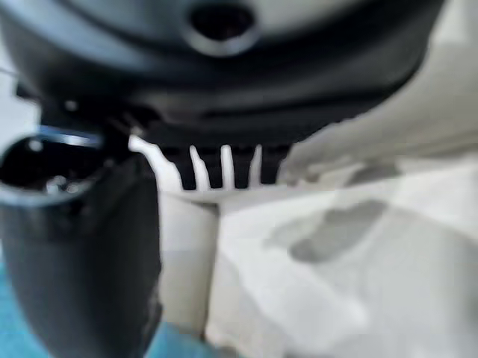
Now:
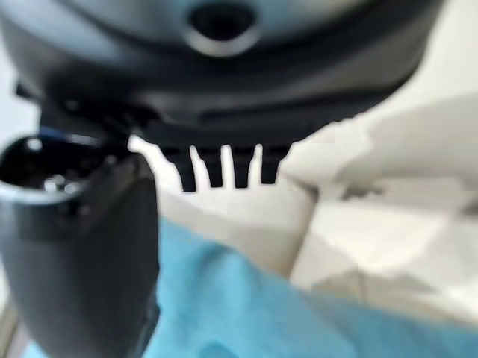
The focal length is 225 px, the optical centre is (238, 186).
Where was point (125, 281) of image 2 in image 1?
on the gripper
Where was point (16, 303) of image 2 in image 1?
on the gripper
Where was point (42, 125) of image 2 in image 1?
on the gripper
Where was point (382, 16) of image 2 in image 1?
on the gripper
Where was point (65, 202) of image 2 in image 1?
on the gripper
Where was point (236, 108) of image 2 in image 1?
on the gripper
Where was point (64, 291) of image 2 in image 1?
on the gripper
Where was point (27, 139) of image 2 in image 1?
on the gripper
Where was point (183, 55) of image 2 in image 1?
on the gripper
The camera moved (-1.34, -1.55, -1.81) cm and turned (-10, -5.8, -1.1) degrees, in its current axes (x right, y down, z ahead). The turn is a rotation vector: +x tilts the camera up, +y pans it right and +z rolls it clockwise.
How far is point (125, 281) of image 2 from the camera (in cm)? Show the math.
Same point in image 1: it moves with the camera, so can't triangulate
Estimated depth ≈ 6.4 cm
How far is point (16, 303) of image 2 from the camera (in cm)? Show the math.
Same point in image 1: it moves with the camera, so can't triangulate
Estimated depth ≈ 5.2 cm
